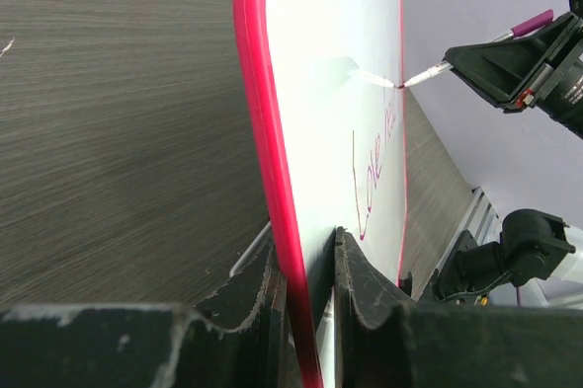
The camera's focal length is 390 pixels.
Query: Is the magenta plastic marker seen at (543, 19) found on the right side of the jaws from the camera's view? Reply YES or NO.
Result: YES
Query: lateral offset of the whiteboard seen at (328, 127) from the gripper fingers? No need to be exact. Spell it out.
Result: Right by seven millimetres
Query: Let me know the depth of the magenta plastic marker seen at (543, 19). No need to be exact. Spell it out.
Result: Three hundred eighty-seven millimetres
